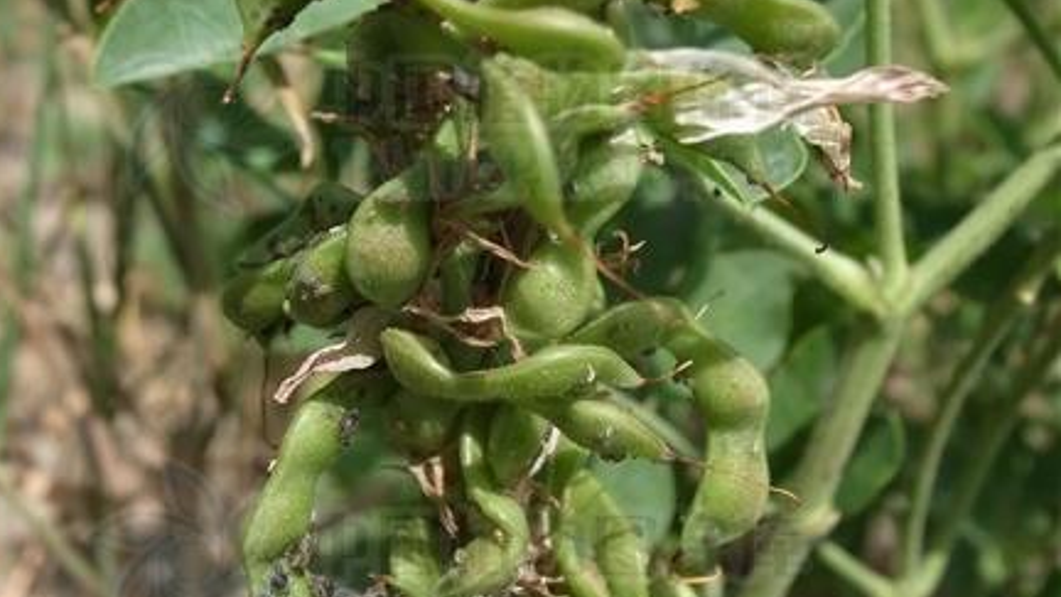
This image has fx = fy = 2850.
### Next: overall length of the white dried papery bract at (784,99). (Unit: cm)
2.8 cm

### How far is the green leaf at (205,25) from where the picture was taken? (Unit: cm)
33.2 cm

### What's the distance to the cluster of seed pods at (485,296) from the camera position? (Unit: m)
0.276 m

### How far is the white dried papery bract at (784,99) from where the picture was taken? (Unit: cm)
26.7 cm

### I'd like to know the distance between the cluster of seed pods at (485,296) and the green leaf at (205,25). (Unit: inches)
2.8 in

